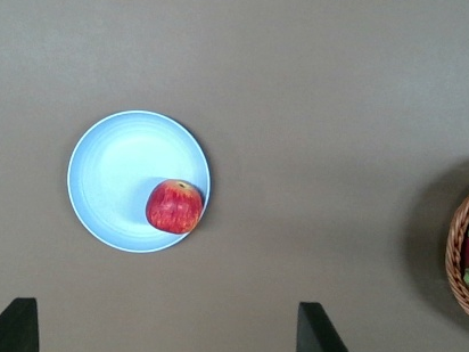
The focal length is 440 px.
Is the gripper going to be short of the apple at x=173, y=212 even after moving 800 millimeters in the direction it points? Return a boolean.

False

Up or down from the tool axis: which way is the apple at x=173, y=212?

Down

